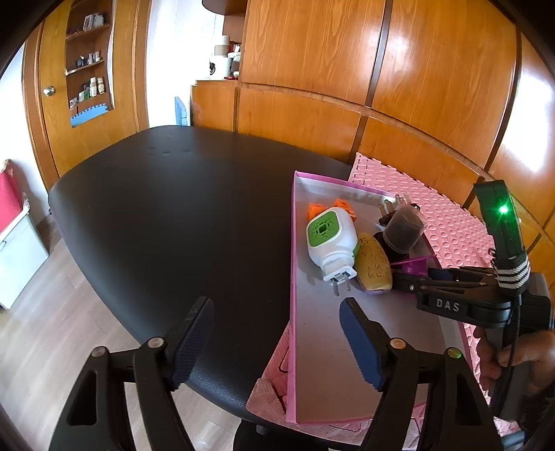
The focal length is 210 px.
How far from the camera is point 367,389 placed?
132mm

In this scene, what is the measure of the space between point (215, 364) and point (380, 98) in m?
0.603

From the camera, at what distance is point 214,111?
61.7 centimetres

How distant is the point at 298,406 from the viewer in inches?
4.77

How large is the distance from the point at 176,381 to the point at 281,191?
1.110 ft

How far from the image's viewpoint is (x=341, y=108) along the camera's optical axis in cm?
45.7

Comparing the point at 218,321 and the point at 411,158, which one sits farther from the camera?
the point at 411,158

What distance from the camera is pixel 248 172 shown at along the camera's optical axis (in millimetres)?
408

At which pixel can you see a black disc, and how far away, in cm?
(395, 252), 22.1 cm

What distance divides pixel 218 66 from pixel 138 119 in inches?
48.01

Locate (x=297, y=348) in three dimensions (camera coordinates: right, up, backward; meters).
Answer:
(0.017, -0.085, -0.155)

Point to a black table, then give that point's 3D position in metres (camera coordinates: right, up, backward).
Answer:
(166, 226), at (-0.158, 0.023, -0.280)

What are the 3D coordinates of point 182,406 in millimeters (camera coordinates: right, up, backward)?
(-296, -522, -478)

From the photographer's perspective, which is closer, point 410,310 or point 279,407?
point 279,407

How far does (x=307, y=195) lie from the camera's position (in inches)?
11.96

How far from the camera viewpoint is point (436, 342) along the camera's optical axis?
16.3 cm

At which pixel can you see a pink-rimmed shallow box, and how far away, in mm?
(294, 243), 194 mm

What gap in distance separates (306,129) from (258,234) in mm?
415

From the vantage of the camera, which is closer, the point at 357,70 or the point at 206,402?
the point at 357,70

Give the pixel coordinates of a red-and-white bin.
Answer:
(13, 222)

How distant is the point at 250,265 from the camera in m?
0.241
